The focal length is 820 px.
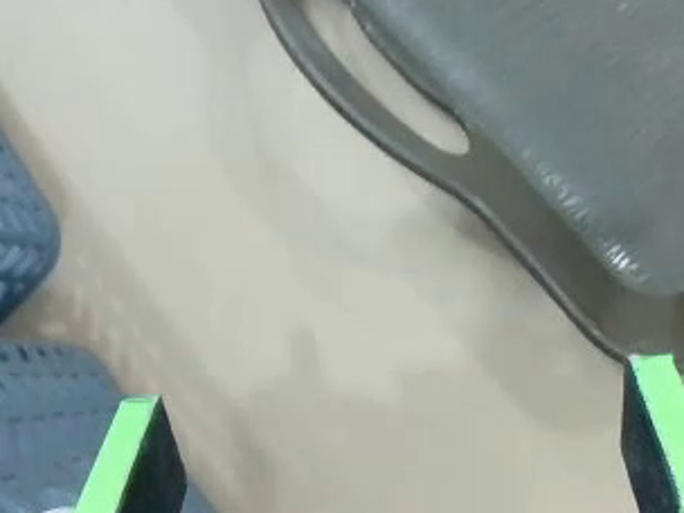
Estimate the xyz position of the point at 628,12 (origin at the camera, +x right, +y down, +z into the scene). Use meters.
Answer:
(0.099, -0.082, 0.260)

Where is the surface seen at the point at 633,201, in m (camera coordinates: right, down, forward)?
(0.096, -0.017, 0.259)

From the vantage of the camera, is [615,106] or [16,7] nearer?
[615,106]

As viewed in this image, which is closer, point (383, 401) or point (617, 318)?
point (617, 318)

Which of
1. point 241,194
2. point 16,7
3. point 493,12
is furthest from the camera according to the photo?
point 16,7

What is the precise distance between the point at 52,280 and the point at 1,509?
142mm

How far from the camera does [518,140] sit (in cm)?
26.8

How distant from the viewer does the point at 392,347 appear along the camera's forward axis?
0.279m

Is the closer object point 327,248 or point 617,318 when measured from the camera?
point 617,318

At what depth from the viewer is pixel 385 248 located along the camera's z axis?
0.281 m

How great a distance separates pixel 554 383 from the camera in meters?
0.267

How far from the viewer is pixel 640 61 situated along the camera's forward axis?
259mm

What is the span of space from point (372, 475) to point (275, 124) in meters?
0.129

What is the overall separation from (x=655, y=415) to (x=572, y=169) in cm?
15.7

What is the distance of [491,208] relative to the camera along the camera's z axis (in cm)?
24.7

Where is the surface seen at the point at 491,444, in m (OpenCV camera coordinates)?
(0.051, 0.064, 0.271)

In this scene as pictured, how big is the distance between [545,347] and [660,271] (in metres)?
0.046

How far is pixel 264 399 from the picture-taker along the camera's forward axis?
11.36 inches

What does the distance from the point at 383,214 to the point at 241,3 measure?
9.7 cm

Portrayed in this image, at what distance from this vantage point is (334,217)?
285 millimetres

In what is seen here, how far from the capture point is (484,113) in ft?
0.888

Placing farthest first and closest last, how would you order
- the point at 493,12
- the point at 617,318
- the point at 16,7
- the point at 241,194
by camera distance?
the point at 16,7 → the point at 241,194 → the point at 493,12 → the point at 617,318
